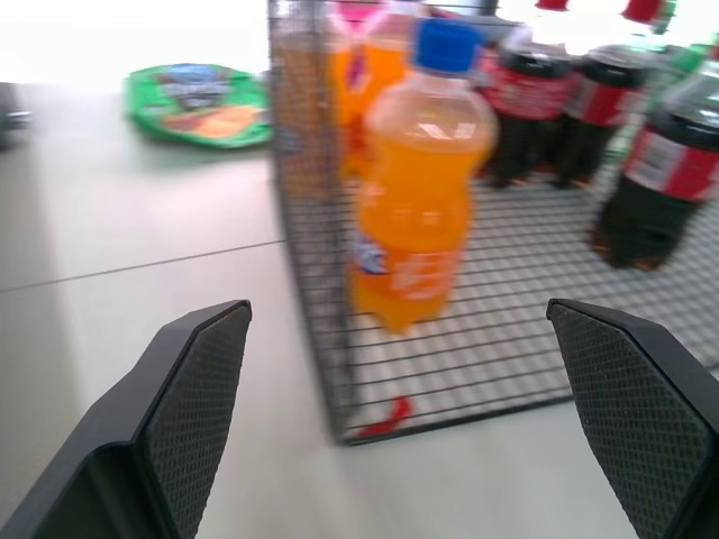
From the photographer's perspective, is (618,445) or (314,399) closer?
(618,445)

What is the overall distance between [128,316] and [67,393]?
55 mm

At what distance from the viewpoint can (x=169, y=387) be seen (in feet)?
0.22

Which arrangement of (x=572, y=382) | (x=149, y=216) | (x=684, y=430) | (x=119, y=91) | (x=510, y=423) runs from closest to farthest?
(x=684, y=430), (x=572, y=382), (x=510, y=423), (x=149, y=216), (x=119, y=91)

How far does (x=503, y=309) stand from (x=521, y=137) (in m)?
0.16

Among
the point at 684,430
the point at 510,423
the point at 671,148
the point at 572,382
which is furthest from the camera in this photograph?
the point at 671,148

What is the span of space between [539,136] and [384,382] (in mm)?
254

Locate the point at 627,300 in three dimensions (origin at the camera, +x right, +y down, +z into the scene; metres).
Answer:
(0.189, 0.019, 0.304)

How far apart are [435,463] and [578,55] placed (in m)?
0.33

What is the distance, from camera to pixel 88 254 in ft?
0.98

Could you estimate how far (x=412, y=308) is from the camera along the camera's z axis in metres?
0.25

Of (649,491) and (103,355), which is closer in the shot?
(649,491)

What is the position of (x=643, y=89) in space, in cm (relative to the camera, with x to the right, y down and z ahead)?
(22.4, -14.3, 33.9)

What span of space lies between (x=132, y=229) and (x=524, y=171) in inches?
12.70

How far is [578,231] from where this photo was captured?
0.37 m

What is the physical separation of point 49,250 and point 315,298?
18.8 centimetres

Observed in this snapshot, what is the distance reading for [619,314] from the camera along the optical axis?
83 mm

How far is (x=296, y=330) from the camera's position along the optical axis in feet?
0.85

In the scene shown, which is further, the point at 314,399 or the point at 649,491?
the point at 314,399

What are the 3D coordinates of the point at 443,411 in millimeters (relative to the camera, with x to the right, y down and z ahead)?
(44, 71, 225)

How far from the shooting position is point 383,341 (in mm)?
259

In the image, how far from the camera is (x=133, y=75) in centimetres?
47.2

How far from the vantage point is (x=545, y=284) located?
310mm
